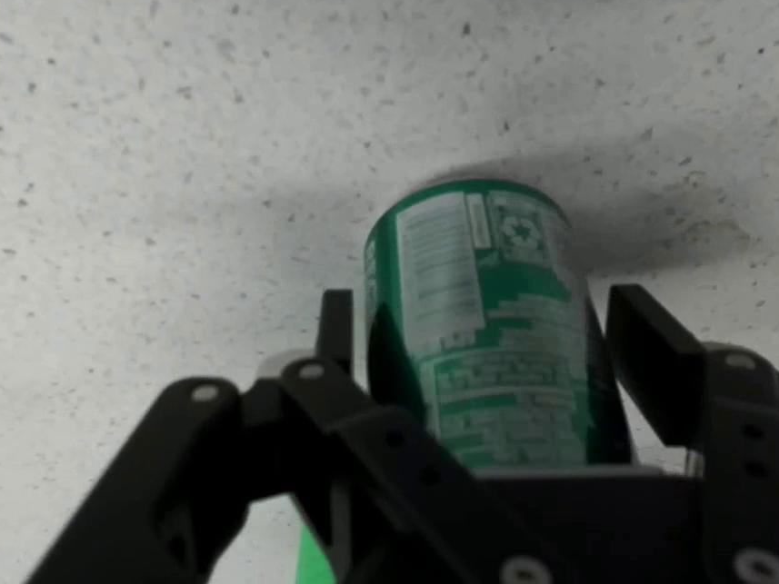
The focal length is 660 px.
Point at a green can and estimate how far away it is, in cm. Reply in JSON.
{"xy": [499, 357], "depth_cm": 13.2}
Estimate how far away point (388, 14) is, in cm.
14.2
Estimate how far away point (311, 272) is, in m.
0.199
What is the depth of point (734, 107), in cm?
16.5
